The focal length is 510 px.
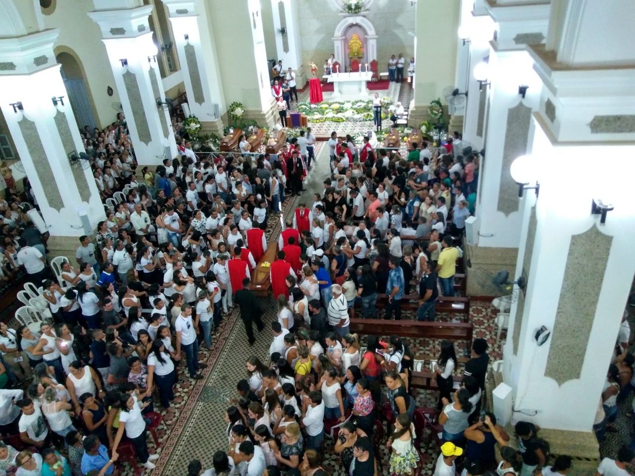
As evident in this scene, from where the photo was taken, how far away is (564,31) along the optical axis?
3.52 metres

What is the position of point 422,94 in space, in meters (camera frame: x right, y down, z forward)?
(2.98, -4.06, 14.44)

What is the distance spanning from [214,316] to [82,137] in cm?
839

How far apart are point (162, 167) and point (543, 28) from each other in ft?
24.1

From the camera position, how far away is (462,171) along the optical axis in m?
9.49

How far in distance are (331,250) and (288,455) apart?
3702 mm

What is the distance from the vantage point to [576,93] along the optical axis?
137 inches

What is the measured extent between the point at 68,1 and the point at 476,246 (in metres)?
12.5

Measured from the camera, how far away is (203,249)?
8.32m

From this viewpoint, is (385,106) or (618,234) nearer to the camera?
(618,234)

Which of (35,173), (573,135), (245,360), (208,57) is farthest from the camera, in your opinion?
(208,57)

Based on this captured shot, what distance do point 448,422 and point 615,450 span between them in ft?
6.37

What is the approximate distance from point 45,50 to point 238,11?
7511 millimetres

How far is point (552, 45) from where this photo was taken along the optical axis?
3.79 m

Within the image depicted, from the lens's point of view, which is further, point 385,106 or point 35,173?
point 385,106

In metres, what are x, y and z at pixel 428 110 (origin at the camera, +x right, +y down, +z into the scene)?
(3.12, -3.60, 14.35)

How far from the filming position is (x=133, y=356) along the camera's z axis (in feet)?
18.9

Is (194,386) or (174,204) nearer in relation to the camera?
(194,386)

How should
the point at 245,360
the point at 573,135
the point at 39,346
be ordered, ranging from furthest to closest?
the point at 245,360
the point at 39,346
the point at 573,135

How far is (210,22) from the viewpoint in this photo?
14625 millimetres

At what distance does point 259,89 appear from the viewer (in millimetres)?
15203

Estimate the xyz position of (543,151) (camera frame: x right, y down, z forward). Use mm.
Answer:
(1780, -684, 4023)

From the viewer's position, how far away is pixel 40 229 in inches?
359
